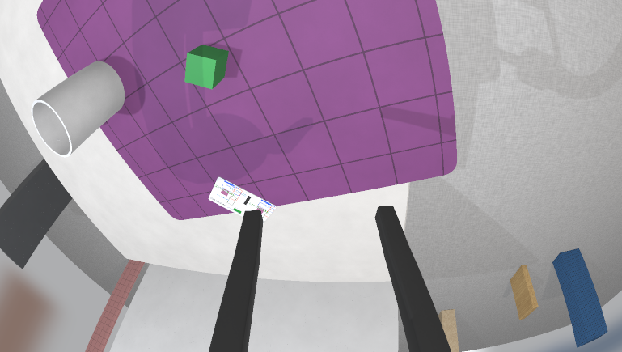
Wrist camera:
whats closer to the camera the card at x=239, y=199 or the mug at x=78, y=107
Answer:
The mug.
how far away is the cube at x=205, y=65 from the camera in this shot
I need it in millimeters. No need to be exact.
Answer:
204mm.
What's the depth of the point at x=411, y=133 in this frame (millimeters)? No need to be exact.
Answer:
256mm.
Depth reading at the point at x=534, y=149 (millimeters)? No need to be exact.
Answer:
906mm.
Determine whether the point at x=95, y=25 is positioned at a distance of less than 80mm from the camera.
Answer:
No.
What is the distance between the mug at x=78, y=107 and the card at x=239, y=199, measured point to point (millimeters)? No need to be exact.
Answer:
232mm.
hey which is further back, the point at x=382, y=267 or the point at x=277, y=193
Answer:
The point at x=382, y=267.
